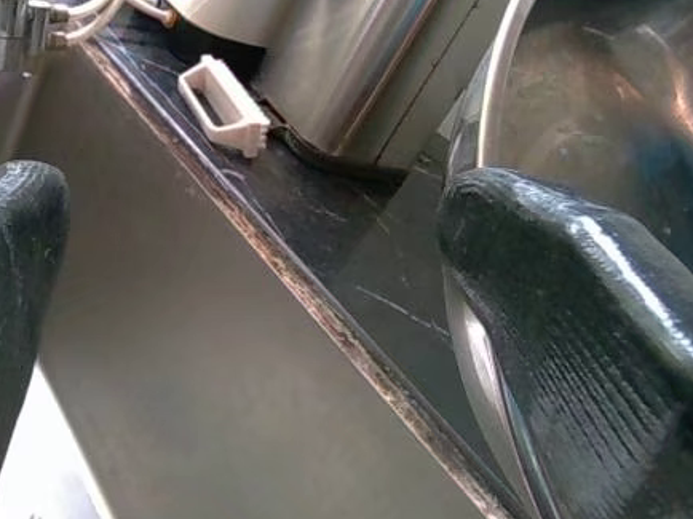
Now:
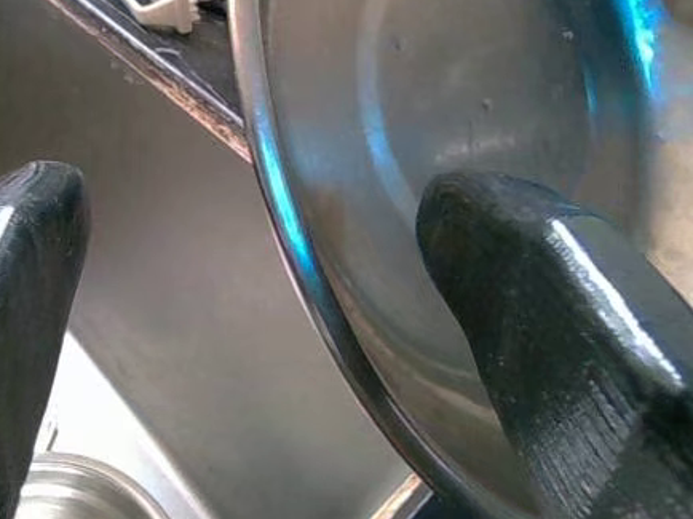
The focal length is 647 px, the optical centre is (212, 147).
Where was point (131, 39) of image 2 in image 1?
[200, 154]
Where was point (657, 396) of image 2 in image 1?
on the gripper
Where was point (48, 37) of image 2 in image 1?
[117, 133]
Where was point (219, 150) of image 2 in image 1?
[269, 279]
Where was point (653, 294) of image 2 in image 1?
on the gripper
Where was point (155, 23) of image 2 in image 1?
[224, 143]
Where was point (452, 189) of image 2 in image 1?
on the gripper
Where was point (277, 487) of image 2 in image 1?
out of view
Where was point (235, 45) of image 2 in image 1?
moved
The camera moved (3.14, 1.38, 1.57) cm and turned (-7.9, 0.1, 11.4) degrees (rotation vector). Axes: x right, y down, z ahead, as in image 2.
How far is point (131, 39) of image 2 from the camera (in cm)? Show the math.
Same point in image 1: (200, 154)
Lens distortion: small
Corrected for the turn = (200, 154) rotated by (7.9, -0.1, -11.4) degrees = (192, 67)
Parallax in x = 192 - 131 = 61 px
Pixels from centre = 192 - 212 = -20 px
Depth = (focal length · move right - pixels from centre · move ahead) / parallax = (647 · 3.14 - (-20) · 1.57) / 61 = (2031.58 - (-31.4)) / 61 = 2062.98 / 61 = 33.8 cm
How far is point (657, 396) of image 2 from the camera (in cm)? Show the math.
Same point in image 1: it moves with the camera, so can't triangulate
Estimated depth ≈ 5.6 cm
